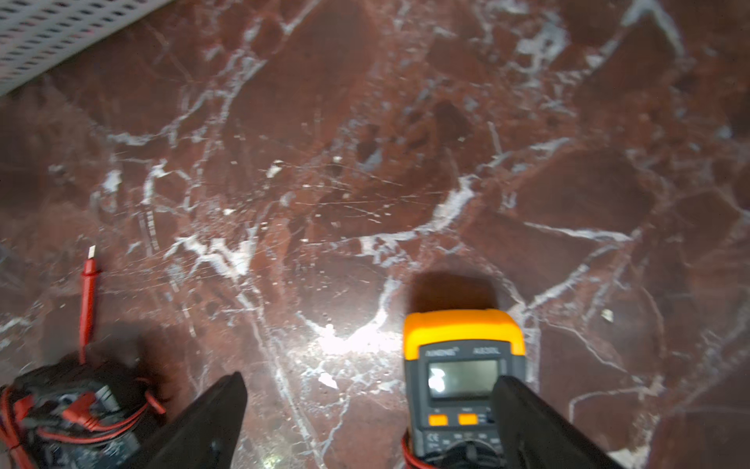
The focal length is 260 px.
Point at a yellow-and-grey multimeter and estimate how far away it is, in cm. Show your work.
Location: (465, 347)
Opposite edges: (406, 386), (524, 377)
Size in the image = sqrt((524 - 406)^2 + (386 - 377)^2) = 118 px
Physical size: about 6.8 cm
Distance = focal length * physical size / size in the image = 260 * 6.8 / 118 = 15.0 cm
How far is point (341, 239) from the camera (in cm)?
19.6
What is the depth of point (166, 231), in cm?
22.8
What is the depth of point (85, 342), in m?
0.260
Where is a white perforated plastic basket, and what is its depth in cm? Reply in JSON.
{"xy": [63, 31], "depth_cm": 18.5}
